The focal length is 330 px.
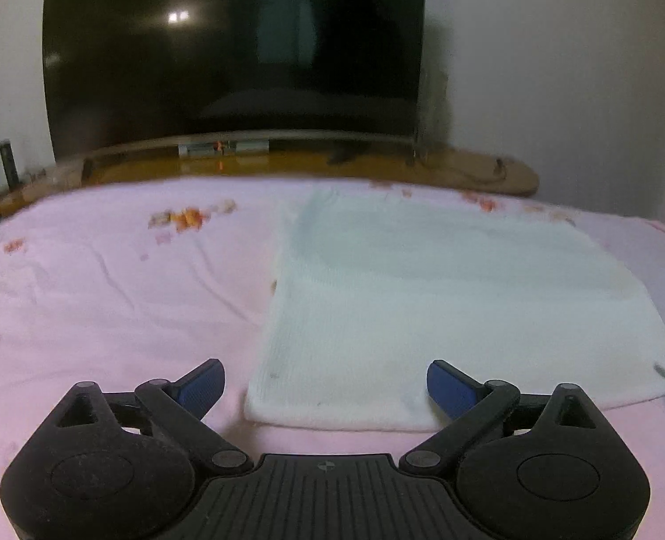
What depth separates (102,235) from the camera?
30.9 cm

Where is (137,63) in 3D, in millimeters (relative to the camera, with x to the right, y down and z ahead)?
(-556, -607, 697)

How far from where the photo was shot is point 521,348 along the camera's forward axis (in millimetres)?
208

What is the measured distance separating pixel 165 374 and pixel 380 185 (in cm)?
38.5

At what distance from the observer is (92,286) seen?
0.235m

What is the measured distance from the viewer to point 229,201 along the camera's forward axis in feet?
1.277

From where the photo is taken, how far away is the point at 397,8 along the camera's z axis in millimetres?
654

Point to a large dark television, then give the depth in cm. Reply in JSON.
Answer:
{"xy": [233, 58], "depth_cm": 72.9}

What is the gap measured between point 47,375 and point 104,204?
30.8 centimetres

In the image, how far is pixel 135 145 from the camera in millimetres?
842

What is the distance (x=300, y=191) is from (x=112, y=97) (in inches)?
32.32

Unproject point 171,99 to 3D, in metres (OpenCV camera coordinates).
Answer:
(-0.454, -0.491, 0.778)

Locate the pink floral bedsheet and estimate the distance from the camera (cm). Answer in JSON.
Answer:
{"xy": [105, 297], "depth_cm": 22.5}

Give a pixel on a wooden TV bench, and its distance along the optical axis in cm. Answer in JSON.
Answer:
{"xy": [282, 162], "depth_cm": 83.7}

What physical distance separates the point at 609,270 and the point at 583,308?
0.138 m

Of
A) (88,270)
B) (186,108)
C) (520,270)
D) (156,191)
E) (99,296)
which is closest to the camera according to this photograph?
(99,296)

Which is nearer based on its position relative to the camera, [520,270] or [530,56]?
[520,270]

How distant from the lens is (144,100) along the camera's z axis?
0.767 m

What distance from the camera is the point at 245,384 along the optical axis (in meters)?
0.175

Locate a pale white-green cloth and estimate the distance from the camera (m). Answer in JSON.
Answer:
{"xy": [437, 297], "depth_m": 0.254}

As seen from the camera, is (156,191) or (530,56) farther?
(530,56)
